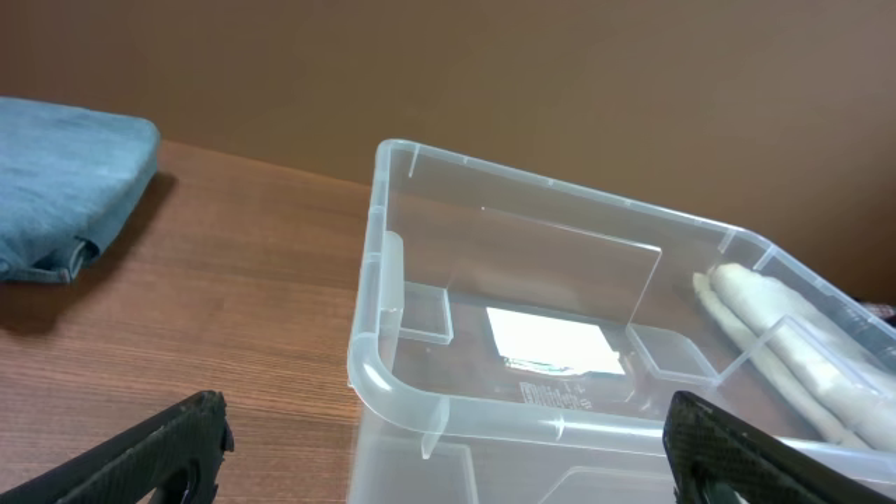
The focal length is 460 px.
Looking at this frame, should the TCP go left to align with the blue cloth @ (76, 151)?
Yes.

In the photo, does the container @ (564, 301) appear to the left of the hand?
No.

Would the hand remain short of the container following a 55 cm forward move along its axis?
No.

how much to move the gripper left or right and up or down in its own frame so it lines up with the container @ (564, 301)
11.5 cm right / 17.5 cm down.

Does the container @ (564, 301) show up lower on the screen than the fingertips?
No.

